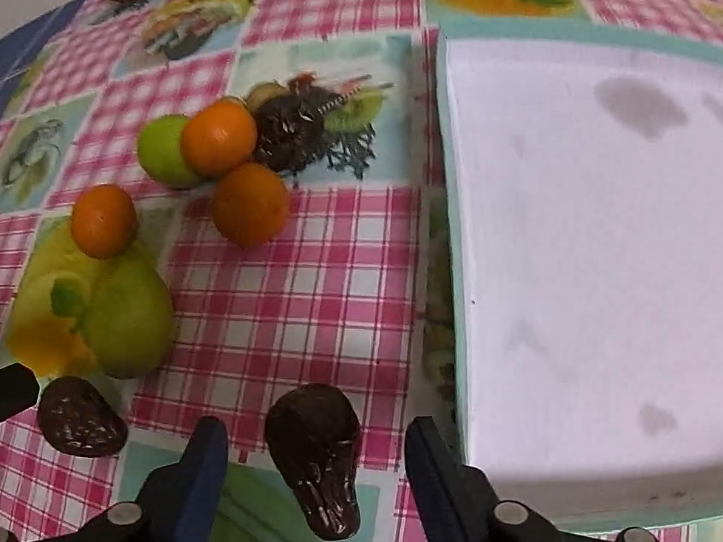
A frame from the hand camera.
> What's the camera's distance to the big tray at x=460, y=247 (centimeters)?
15.2 cm
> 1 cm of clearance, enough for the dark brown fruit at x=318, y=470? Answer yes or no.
No
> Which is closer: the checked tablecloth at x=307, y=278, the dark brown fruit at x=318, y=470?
The dark brown fruit
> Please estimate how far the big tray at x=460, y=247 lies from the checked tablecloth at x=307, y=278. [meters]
0.072 m
